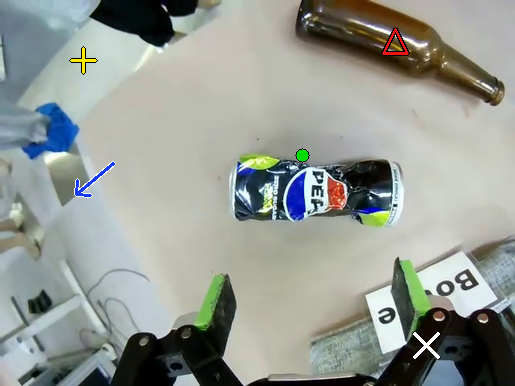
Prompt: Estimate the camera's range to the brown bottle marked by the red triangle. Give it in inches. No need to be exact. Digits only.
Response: 7

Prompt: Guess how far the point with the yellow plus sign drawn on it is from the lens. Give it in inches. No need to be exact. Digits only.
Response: 45

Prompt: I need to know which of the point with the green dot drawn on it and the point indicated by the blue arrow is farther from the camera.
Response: point indicated by the blue arrow

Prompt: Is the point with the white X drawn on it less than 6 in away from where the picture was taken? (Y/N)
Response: Y.

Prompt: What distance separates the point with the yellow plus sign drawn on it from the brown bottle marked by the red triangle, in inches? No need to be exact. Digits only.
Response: 58

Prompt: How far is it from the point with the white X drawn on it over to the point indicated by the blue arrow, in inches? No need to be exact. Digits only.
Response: 62

